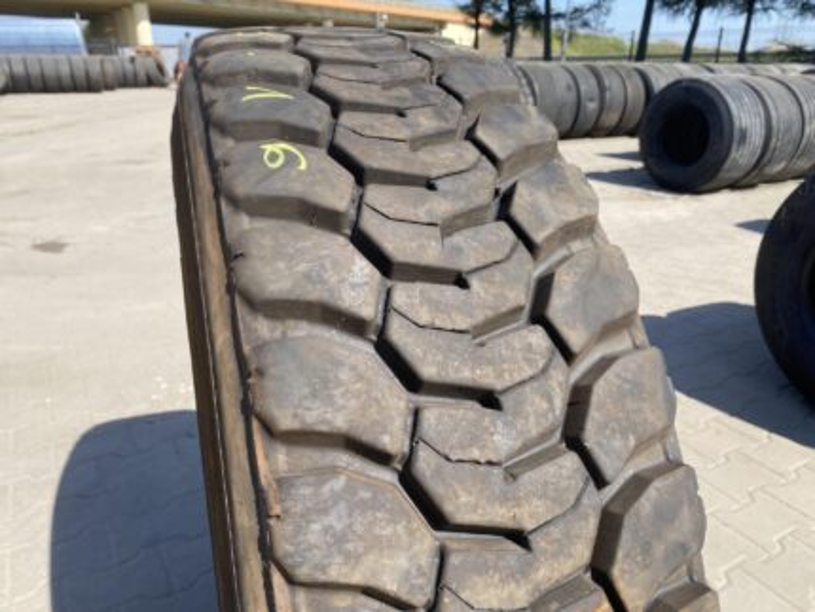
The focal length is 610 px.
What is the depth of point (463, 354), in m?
0.334
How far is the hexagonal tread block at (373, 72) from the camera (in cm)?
47.3
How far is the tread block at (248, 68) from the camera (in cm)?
47.1
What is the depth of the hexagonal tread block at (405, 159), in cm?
40.5
